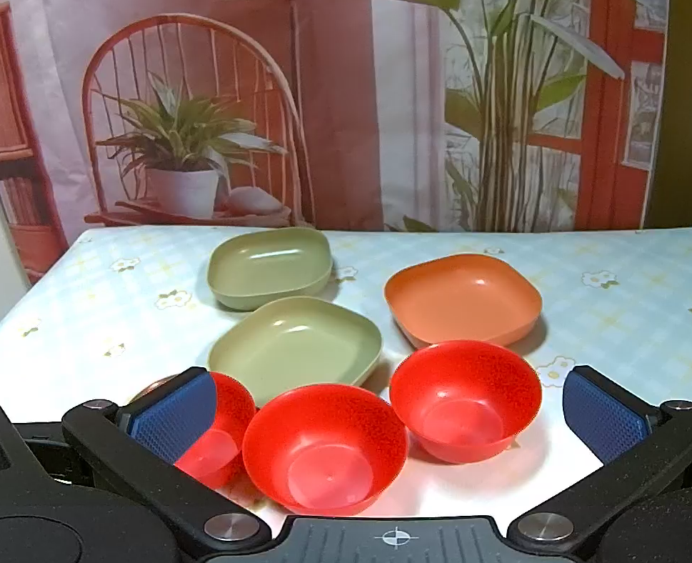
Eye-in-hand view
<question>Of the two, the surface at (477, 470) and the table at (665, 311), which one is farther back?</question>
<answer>The table at (665, 311)</answer>
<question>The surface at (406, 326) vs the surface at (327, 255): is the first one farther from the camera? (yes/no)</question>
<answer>No</answer>
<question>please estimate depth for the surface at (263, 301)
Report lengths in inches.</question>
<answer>22.1 inches</answer>
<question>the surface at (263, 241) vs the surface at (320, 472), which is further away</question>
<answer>The surface at (263, 241)</answer>
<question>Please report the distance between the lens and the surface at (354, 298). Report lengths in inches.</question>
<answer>23.5 inches</answer>
